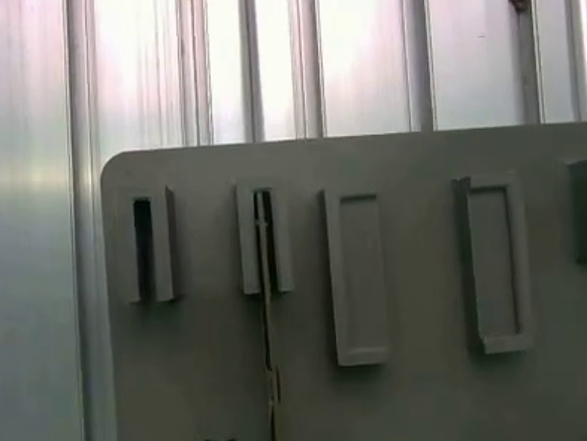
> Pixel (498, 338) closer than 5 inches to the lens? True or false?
False
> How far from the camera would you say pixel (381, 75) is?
21.6 centimeters
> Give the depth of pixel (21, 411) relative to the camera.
19.3 centimeters
